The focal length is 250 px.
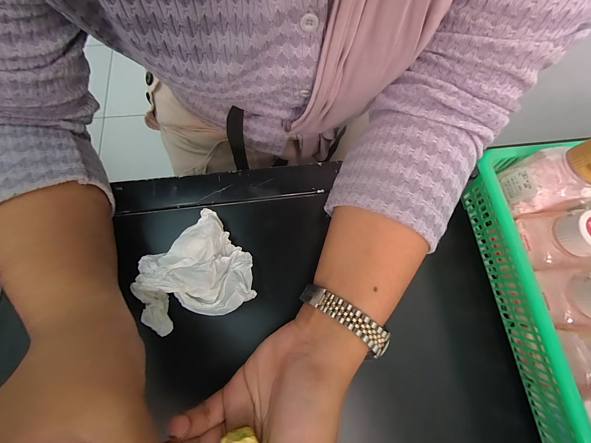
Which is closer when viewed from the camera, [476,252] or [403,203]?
[403,203]

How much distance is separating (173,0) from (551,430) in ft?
1.219

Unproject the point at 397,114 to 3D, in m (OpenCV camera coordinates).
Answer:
(0.081, -0.084, 0.197)

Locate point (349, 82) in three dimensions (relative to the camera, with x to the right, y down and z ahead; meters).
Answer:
(0.042, -0.107, 0.193)

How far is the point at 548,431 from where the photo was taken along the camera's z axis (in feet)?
0.593

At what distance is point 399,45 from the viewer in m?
0.164

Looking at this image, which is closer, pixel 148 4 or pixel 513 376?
pixel 148 4

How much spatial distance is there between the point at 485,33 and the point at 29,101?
308mm

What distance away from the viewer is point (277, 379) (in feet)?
0.518

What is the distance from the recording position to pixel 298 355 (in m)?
0.154

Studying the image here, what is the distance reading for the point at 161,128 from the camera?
0.411 m

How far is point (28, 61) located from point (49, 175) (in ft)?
0.239

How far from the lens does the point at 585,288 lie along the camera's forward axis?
0.160 m

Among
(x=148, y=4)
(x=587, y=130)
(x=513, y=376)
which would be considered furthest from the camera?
(x=587, y=130)

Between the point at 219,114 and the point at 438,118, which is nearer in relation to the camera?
the point at 438,118

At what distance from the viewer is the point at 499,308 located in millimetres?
214

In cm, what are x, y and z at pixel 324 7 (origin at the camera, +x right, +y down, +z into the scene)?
(1.6, -12.3, 14.2)

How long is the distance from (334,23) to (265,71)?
61 millimetres

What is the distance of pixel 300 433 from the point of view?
127 millimetres

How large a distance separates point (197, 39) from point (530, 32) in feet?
0.651

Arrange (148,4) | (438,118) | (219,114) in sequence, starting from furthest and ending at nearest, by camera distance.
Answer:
(219,114), (438,118), (148,4)

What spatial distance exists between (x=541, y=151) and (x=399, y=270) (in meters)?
0.141

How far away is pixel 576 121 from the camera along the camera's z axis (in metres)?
0.413
